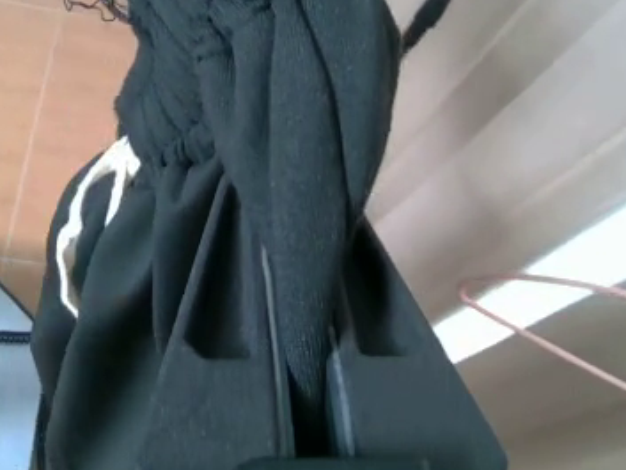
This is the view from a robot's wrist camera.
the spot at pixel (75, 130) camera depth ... 54.4 inches
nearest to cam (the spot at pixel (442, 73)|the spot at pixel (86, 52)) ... the spot at pixel (442, 73)
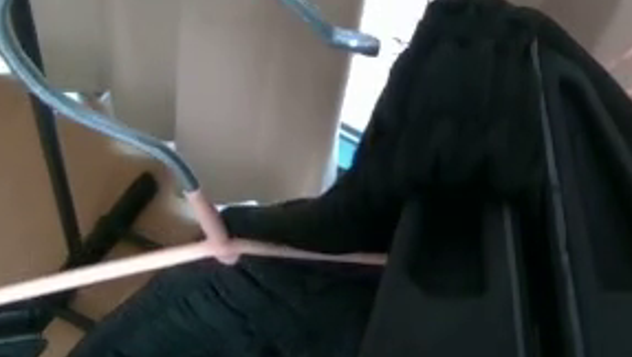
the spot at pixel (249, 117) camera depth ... 46.0 inches
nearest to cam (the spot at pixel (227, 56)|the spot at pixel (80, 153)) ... the spot at pixel (227, 56)
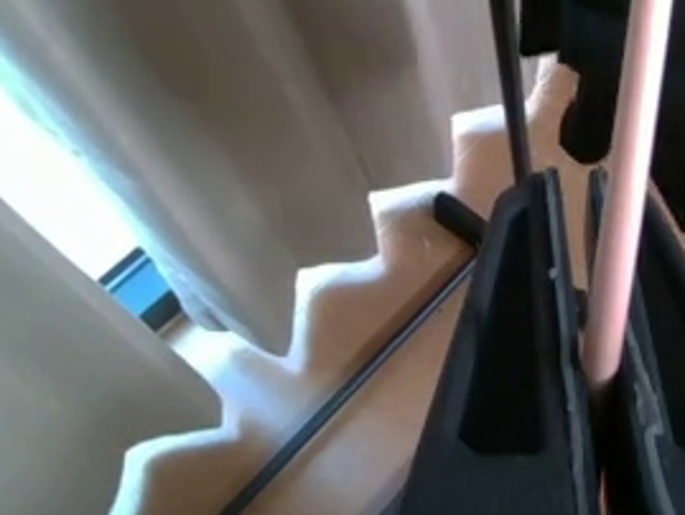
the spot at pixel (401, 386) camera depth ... 45.8 inches
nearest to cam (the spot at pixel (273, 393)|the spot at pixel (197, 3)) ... the spot at pixel (197, 3)
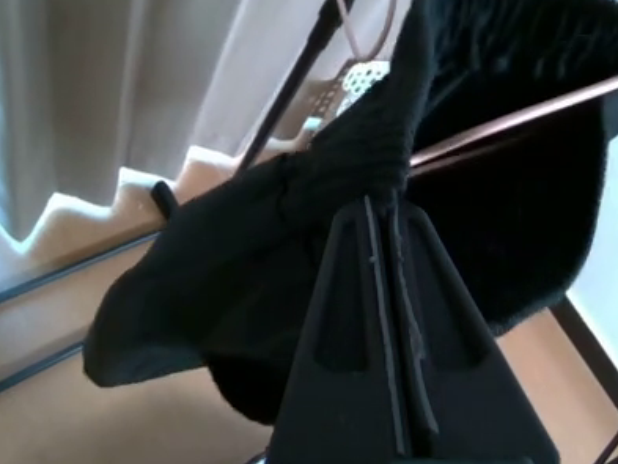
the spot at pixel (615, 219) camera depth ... 57.5 inches
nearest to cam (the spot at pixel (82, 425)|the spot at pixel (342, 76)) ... the spot at pixel (82, 425)
